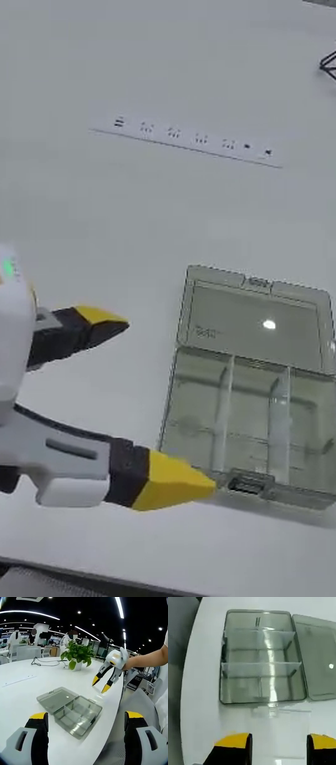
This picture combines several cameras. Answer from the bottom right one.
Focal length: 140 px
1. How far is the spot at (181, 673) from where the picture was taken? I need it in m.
0.254 meters
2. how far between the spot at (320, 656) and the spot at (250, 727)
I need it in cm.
16.9 centimeters
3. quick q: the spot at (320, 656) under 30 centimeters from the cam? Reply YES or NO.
YES
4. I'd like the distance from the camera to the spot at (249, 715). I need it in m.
0.215 meters
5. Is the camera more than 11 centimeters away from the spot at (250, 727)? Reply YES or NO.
YES
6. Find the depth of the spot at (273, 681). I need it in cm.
23.2 centimeters
